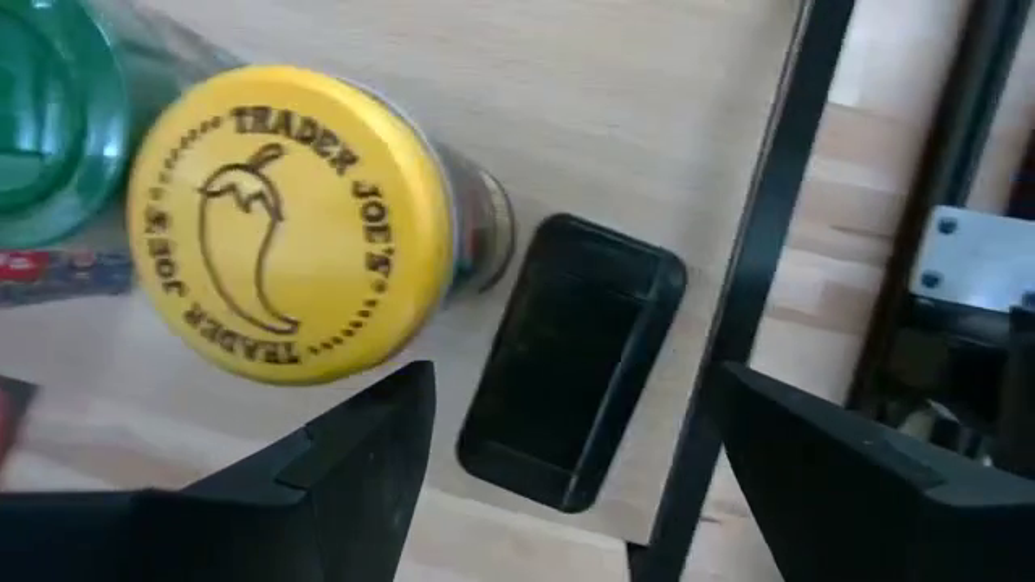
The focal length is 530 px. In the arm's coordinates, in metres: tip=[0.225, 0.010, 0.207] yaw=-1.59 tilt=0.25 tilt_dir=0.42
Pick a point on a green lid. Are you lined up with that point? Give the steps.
Green lid: at (67, 120)
Going straight down, the gripper lands at: (580, 316)
Offset right in the picture ≈ -0.084 m
Offset up in the picture ≈ 0.049 m
Picture right, in the arm's axes = (cos(yaw), sin(yaw)) = (cos(-1.59), sin(-1.59)) = (-0.019, -1.000)
Picture up, in the arm's axes = (-sin(yaw), cos(yaw)) = (1.000, -0.019)
Move = offset right · picture right + offset up · picture up = -0.084 · (-0.019, -1.000) + 0.049 · (1.000, -0.019) = (0.051, 0.083) m
Target = tip + move = (0.225, 0.010) + (0.051, 0.083) = (0.276, 0.093) m
Distance to move = √(0.051² + 0.083²) = 0.097 m
Lined up (within 0.02 m)? 0.097 ≥ 0.02, so no
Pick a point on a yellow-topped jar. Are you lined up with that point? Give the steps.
Yellow-topped jar: at (317, 220)
Going straight down, the gripper lands at: (580, 316)
Offset right in the picture ≈ -0.039 m
Offset up in the picture ≈ 0.033 m
Picture right, in the arm's axes = (cos(yaw), sin(yaw)) = (cos(-1.59), sin(-1.59)) = (-0.019, -1.000)
Picture up, in the arm's axes = (-sin(yaw), cos(yaw)) = (1.000, -0.019)
Move = offset right · picture right + offset up · picture up = -0.039 · (-0.019, -1.000) + 0.033 · (1.000, -0.019) = (0.034, 0.038) m
Target = tip + move = (0.225, 0.010) + (0.034, 0.038) = (0.259, 0.048) m
Distance to move = √(0.034² + 0.038²) = 0.051 m
Lined up (within 0.02 m)? 0.051 ≥ 0.02, so no
